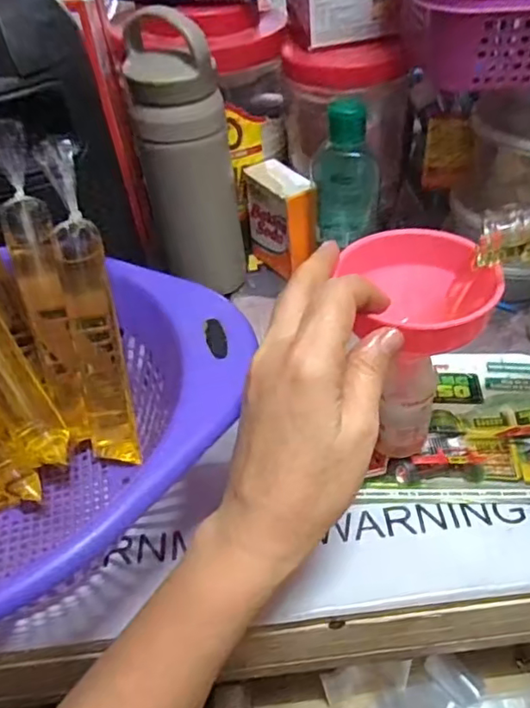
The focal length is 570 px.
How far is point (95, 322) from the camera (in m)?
0.329
